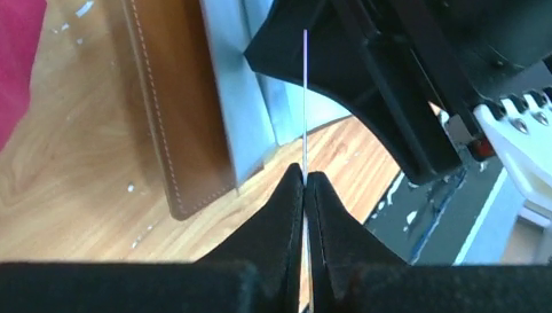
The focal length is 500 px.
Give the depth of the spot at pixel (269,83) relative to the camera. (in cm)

~25.5 centimetres

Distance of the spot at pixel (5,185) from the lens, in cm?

~19.3 centimetres

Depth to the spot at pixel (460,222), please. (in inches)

~16.7 inches

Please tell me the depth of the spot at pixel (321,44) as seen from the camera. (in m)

~0.199 metres

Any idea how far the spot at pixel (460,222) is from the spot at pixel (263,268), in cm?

~38.4 centimetres

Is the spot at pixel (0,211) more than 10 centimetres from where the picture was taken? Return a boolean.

true

